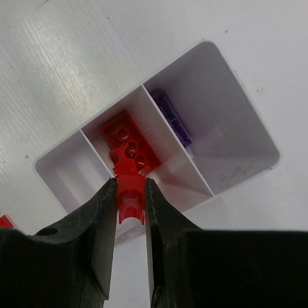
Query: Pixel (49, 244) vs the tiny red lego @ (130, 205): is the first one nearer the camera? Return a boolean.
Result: true
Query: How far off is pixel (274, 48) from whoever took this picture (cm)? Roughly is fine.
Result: 32 centimetres
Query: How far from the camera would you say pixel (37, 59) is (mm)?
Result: 253 millimetres
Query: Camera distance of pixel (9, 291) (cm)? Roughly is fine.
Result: 3 centimetres
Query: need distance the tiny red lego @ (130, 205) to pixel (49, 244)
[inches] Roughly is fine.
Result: 4 inches
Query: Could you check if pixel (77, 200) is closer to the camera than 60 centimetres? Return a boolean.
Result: true
